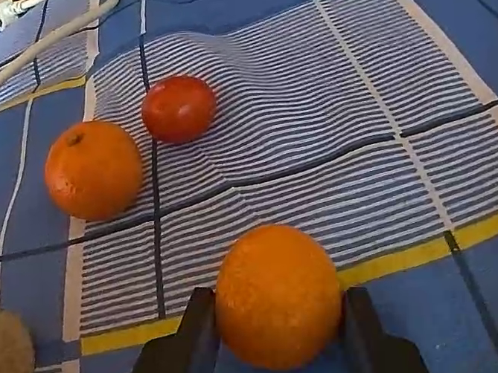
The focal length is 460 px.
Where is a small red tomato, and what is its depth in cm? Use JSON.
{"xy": [179, 107], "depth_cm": 17.6}
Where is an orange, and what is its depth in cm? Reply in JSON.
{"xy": [278, 298], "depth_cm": 10.6}
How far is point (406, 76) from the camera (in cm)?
18.0
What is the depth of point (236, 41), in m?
0.221
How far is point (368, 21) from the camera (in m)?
0.208
